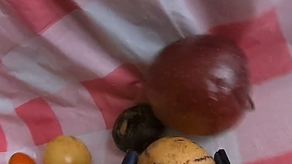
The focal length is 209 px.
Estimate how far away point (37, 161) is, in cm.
21.2
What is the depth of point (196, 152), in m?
0.10
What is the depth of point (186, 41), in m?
0.11
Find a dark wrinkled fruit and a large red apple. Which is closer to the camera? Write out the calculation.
Dark wrinkled fruit: pixel (136, 128), depth ~ 15.1 cm
Large red apple: pixel (198, 85), depth ~ 10.4 cm
Depths: 10.4 < 15.1
Answer: large red apple
